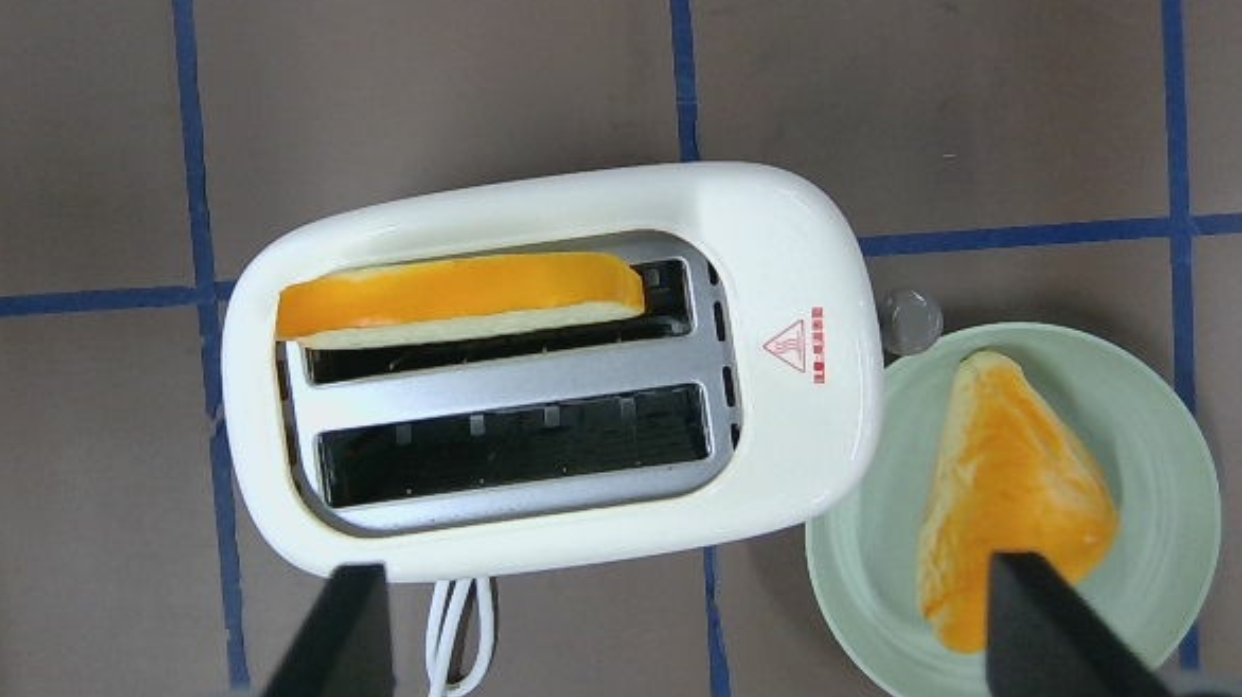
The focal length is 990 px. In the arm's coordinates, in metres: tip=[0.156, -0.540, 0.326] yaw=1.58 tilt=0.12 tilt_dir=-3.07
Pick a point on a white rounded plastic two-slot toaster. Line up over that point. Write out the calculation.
White rounded plastic two-slot toaster: pixel (711, 418)
Going straight down, the gripper lands at: (650, 397)
Gap right in the image ≈ 0.020 m
Gap up in the image ≈ -0.007 m
Image right, in the arm's axes = (cos(yaw), sin(yaw)) = (cos(1.58), sin(1.58)) = (-0.009, 1.000)
Image up, in the arm's axes = (-sin(yaw), cos(yaw)) = (-1.000, -0.009)
Move = gap right * image right + gap up * image up = 0.020 * (-0.009, 1.000) + (-0.007) * (-1.000, -0.009) = (0.007, 0.020) m
Target = tip + move = (0.156, -0.540) + (0.007, 0.020) = (0.163, -0.520) m
Length of the move = sqrt(0.007^2 + 0.020^2) = 0.021 m
Lined up before moving (within 0.02 m)? 0.021 >= 0.02, so no
